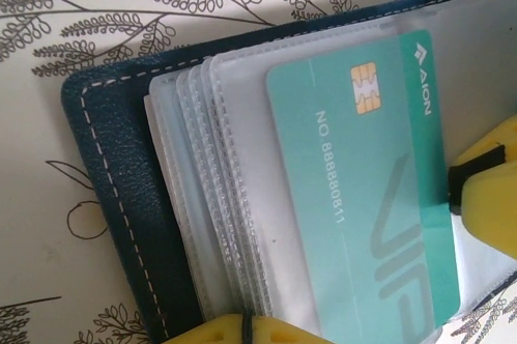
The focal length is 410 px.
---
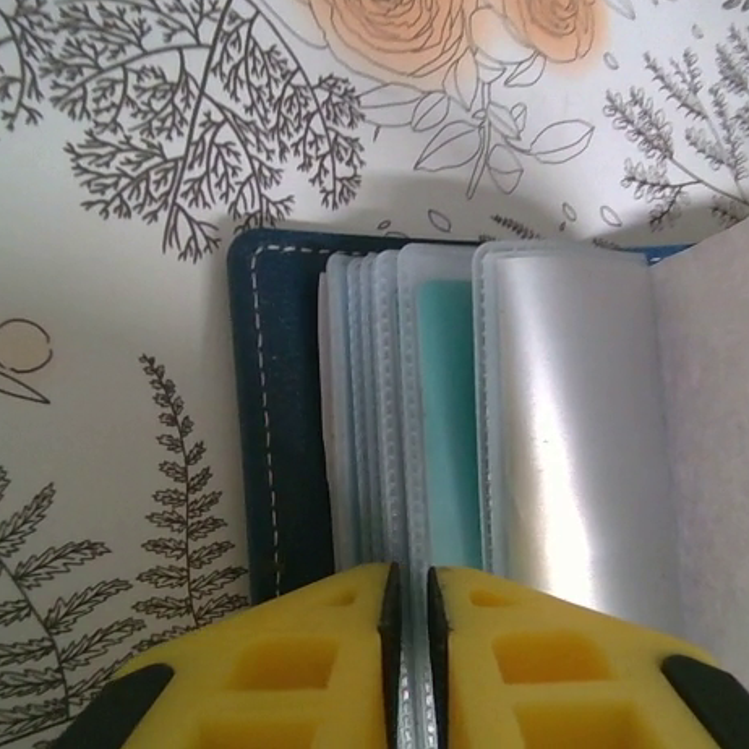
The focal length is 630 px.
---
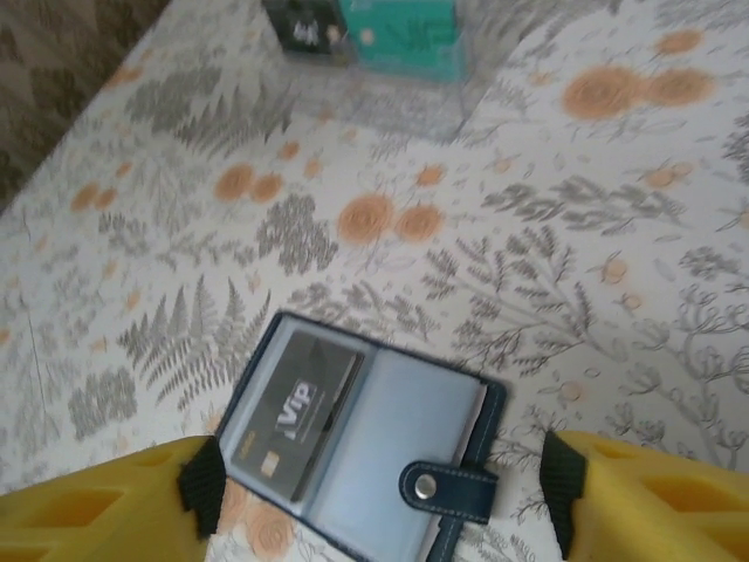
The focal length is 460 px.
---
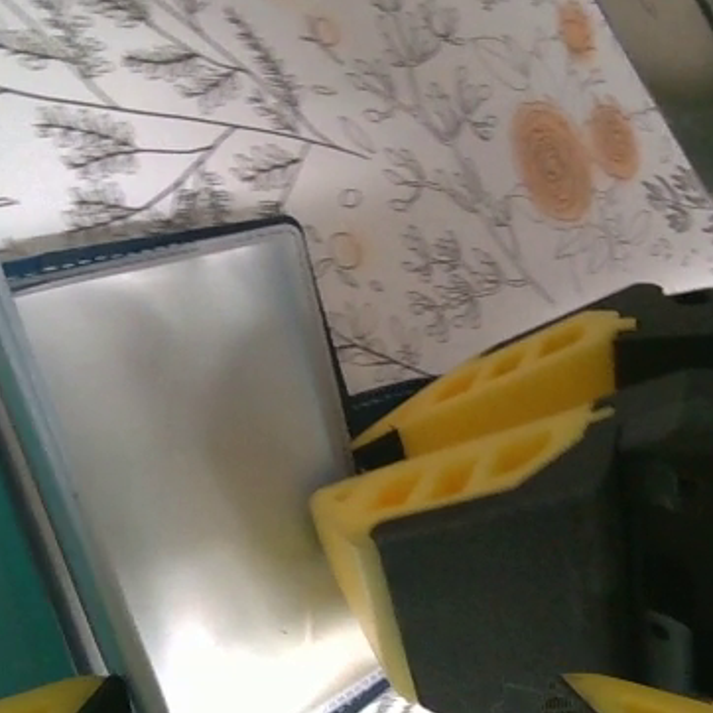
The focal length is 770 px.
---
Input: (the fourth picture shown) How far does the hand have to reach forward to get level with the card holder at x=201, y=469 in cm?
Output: 5.6 centimetres
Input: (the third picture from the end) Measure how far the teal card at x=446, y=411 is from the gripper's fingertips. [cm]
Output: 2.8 centimetres
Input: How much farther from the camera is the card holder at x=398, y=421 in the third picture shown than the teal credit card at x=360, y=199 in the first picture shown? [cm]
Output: 13.6 centimetres
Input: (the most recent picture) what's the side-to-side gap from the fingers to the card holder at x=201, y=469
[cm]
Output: left 2.4 centimetres
